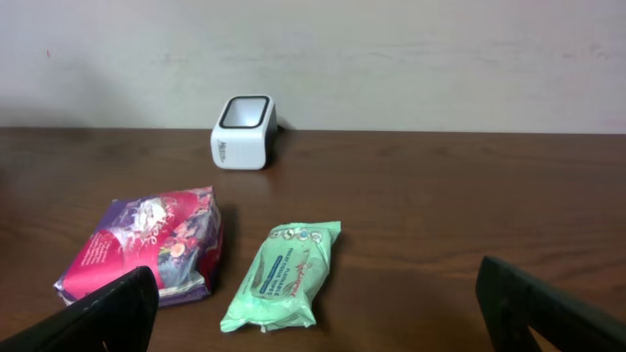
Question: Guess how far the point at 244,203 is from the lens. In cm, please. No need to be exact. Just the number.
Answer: 43

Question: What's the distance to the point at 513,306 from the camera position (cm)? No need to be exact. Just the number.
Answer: 8

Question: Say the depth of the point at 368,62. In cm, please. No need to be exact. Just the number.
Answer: 53

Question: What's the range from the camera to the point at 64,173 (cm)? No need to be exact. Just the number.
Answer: 54

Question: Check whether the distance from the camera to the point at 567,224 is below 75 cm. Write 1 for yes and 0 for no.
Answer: 1

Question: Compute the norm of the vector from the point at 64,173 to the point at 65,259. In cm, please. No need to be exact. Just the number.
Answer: 25

